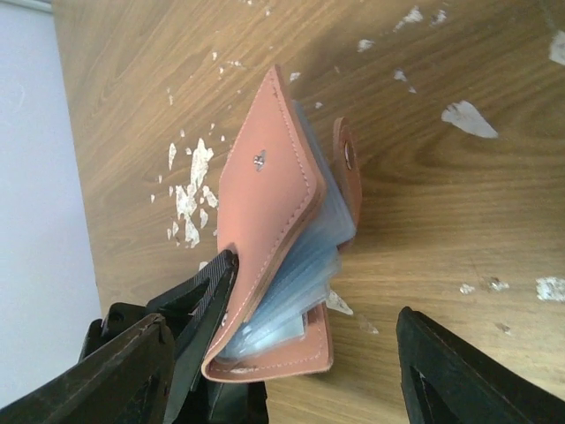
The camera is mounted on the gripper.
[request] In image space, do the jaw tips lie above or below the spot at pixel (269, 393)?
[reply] The jaw tips appear above the spot at pixel (269, 393) in the photo.
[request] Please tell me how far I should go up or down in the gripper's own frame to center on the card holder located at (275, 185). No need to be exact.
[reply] The gripper should go 3 centimeters up.
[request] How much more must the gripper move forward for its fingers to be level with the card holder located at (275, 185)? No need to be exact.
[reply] Something like 4 centimeters.
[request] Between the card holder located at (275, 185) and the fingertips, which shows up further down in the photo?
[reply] In the photo, the fingertips appear further down.
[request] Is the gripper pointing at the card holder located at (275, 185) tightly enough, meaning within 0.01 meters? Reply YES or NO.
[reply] NO.
